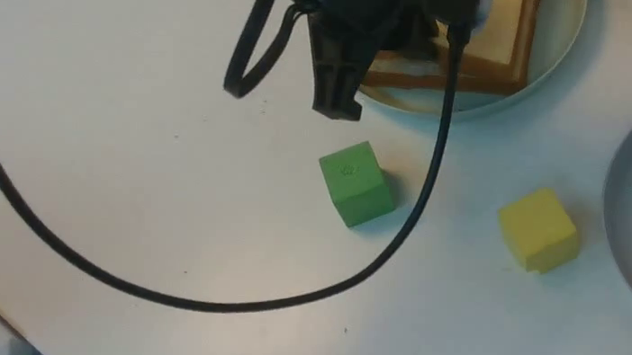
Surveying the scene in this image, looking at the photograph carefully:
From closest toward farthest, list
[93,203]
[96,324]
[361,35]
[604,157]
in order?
[361,35]
[604,157]
[96,324]
[93,203]

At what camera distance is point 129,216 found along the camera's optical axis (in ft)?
1.91

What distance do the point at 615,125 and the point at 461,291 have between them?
14.8 centimetres

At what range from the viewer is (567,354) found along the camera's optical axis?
0.44 m

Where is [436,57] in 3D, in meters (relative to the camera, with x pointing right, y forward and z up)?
(0.076, 0.515, 0.076)

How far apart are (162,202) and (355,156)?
14.8cm

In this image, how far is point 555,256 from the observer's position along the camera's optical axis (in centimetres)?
45.6

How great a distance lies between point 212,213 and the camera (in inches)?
22.14

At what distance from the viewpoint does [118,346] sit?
0.53m

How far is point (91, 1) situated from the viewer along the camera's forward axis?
2.298ft

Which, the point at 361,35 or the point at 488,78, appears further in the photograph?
the point at 488,78

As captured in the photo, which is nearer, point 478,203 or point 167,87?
point 478,203

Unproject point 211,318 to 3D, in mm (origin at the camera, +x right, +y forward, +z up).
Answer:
(-65, 523, -89)

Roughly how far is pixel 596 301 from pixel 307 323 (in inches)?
6.87

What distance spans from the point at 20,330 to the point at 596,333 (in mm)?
368

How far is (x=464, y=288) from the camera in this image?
48.2 centimetres

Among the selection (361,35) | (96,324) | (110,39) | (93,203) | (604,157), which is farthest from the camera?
(110,39)

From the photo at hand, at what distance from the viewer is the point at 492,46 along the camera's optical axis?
51.3cm

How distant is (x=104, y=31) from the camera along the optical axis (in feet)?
2.23

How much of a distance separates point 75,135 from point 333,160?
0.22 meters

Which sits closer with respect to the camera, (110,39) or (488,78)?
(488,78)

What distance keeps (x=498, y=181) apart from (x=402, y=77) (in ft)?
0.32

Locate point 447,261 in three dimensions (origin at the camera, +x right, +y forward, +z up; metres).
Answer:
(0.080, 0.493, -0.052)
